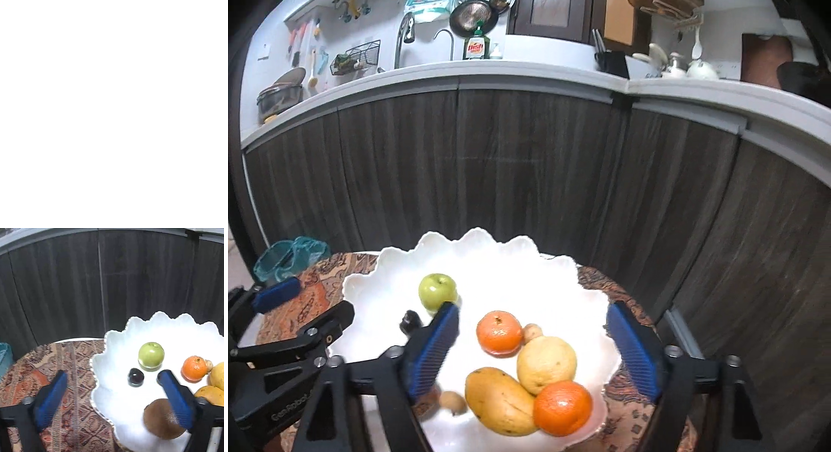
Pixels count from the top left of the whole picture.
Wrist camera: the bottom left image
Operator: Is the dark plum at 135,377's width under 0.6 inches? Answer yes or no.
Robot: no
Operator: dist the green apple at 151,355 to the mango at 213,396? Answer in a sentence.
Robot: As the crow flies, the green apple at 151,355 to the mango at 213,396 is 4.9 inches.
